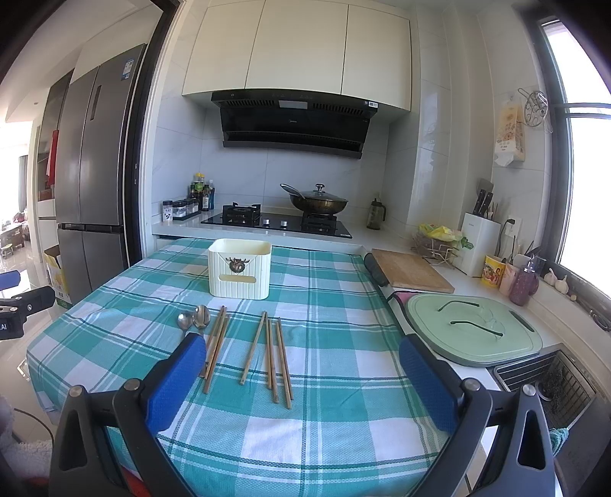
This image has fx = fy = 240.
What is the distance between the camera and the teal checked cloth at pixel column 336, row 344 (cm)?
46.7cm

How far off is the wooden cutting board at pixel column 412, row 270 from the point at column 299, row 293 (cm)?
38.4cm

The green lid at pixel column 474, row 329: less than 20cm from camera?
no

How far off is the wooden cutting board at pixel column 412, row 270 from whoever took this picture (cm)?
71.6cm

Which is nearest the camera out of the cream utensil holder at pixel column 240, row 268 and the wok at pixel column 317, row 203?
the cream utensil holder

